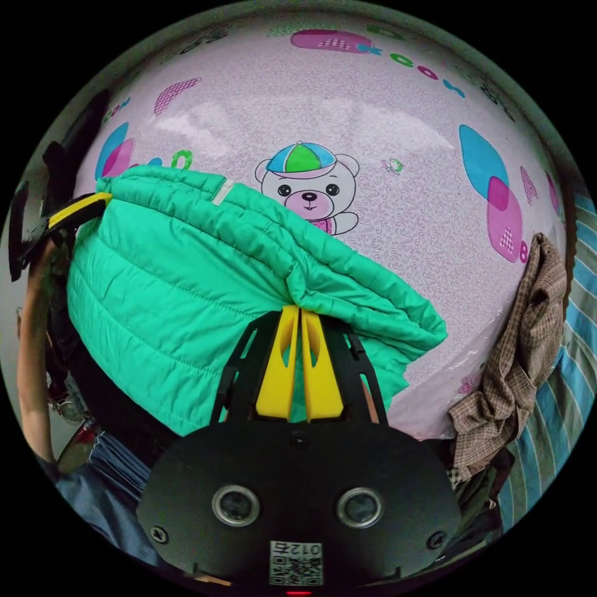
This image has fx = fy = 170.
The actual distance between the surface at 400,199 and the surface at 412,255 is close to 2 in.
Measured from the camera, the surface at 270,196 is 5 in away.
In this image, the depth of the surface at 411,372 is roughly 7 in.
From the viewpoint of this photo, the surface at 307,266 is 5 in away.
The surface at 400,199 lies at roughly 5 in from the camera.
